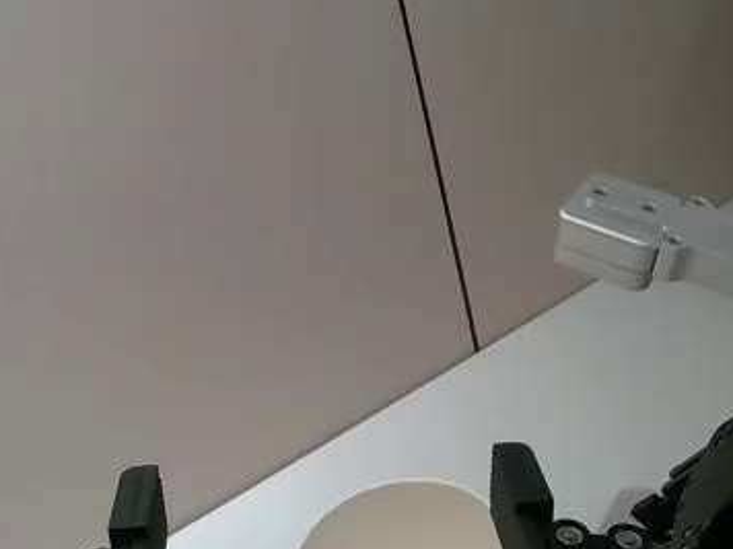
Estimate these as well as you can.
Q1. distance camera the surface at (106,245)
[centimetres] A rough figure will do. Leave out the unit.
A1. 47

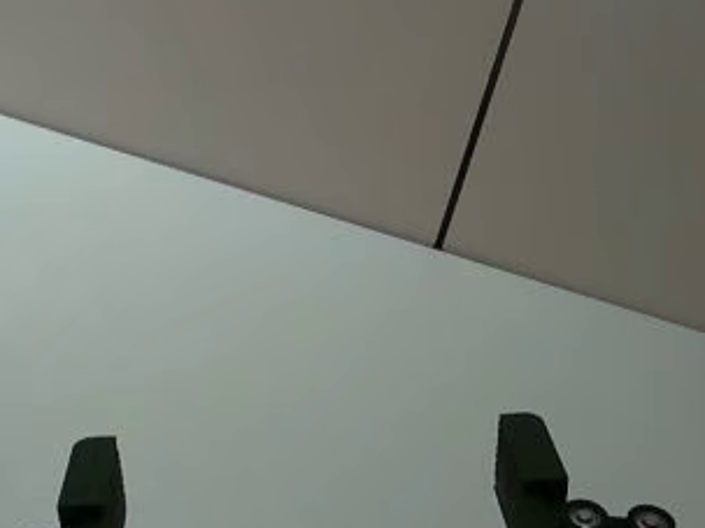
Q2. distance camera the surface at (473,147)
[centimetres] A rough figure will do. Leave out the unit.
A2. 48

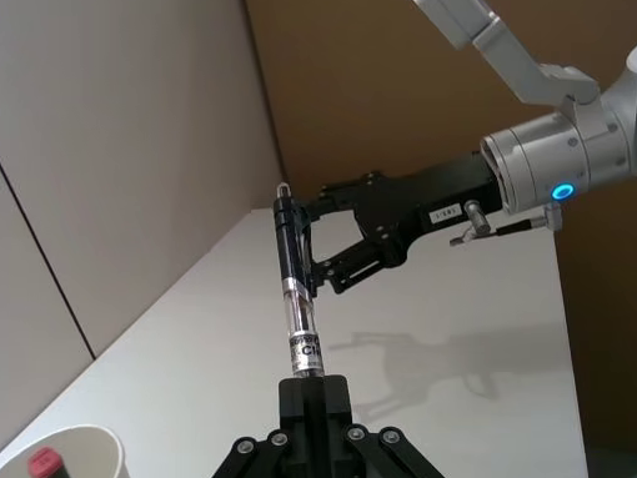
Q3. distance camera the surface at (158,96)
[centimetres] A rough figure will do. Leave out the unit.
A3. 68

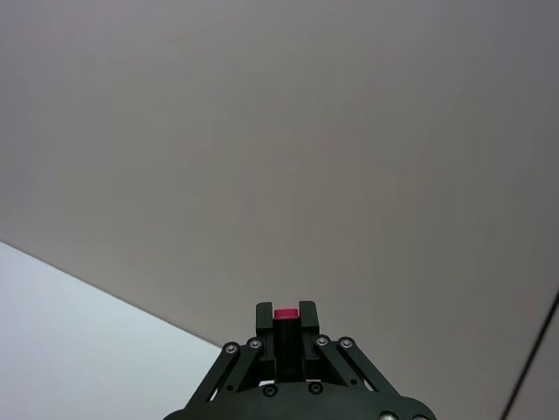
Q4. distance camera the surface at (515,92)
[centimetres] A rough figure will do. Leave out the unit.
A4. 25

